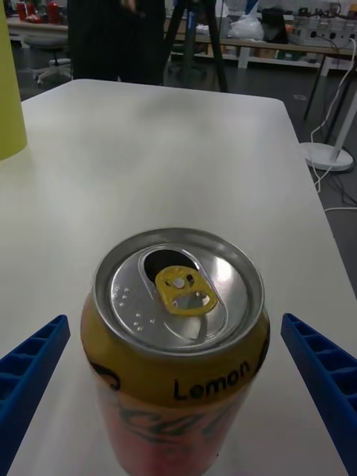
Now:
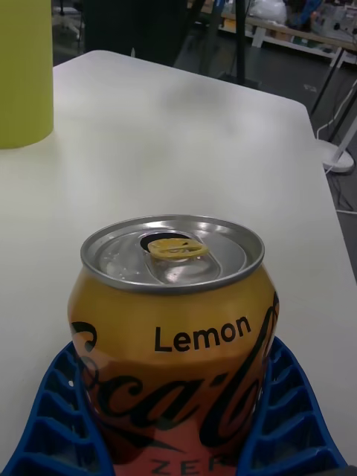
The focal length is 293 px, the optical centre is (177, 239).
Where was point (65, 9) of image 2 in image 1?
[59, 60]
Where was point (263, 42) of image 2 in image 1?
[248, 63]
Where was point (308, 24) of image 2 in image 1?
[285, 36]
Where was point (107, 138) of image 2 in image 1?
[80, 148]
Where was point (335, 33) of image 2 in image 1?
[313, 40]
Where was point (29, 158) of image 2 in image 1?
[1, 171]
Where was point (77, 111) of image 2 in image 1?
[53, 129]
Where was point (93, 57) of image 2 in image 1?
[74, 85]
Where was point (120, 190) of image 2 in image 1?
[88, 189]
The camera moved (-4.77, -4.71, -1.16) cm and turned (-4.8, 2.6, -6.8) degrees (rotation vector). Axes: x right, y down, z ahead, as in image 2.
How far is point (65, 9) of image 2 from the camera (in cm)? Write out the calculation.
In image 1: (59, 60)
Lens distortion: small
Corrected for the turn = (59, 60) rotated by (4.8, -2.6, 6.8) degrees = (61, 6)
Shift in x = 61 - 65 = -4 px, too small to triangulate
Estimated depth ~ 374.5 cm
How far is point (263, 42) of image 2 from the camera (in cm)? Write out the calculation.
In image 1: (248, 63)
Lens distortion: small
Corrected for the turn = (248, 63) rotated by (4.8, -2.6, 6.8) degrees = (260, 40)
Shift in x = 260 - 263 = -3 px, too small to triangulate
Estimated depth ~ 532.5 cm
